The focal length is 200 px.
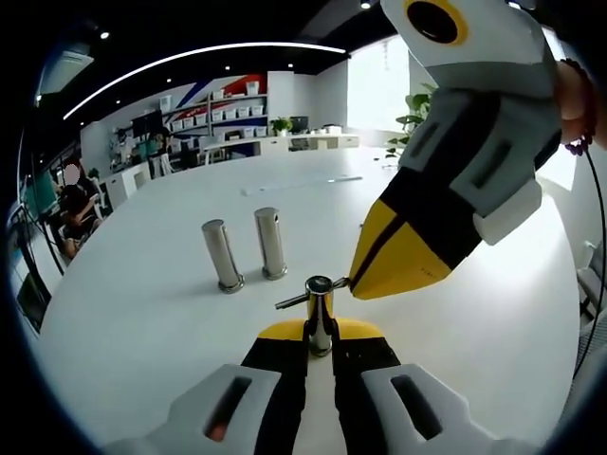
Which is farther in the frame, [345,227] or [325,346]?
[345,227]

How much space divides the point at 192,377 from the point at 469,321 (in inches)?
8.62

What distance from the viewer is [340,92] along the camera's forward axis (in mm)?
3952

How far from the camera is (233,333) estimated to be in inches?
5.05

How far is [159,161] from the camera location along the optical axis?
2.724m

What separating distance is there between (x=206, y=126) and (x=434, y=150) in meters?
5.254

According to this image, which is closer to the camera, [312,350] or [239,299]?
[312,350]

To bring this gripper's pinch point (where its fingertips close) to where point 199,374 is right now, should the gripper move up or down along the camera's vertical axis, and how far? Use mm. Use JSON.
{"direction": "down", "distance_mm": 39}

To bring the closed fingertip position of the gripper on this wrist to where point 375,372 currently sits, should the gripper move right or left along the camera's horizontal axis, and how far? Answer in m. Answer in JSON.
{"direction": "right", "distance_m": 0.017}

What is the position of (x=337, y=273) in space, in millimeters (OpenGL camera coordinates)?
(21, -41, -190)

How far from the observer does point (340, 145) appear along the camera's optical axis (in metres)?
3.183

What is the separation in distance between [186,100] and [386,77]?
4.641m

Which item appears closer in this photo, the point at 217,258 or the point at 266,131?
the point at 217,258

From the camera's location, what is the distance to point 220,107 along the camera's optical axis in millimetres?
3834

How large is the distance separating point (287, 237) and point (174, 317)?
16.2cm

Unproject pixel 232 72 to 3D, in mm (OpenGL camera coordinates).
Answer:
(-2137, 4086, -3656)

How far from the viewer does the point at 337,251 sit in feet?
0.726

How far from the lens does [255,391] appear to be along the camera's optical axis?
0.148 feet

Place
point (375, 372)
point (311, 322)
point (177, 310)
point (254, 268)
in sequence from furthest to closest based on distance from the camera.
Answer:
point (254, 268)
point (177, 310)
point (311, 322)
point (375, 372)

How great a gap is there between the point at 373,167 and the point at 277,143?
2340 mm

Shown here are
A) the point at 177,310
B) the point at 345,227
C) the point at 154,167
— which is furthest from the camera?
the point at 154,167

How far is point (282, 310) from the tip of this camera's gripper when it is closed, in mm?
47

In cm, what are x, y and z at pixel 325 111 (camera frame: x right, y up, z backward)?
(26.9, 318.0, -468.5)

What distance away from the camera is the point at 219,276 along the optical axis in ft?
0.525

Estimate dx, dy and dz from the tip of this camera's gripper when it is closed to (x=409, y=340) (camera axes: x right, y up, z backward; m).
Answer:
(0.065, -0.022, -0.004)

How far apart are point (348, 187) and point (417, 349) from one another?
0.364 m

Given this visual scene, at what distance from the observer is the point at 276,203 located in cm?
34.8
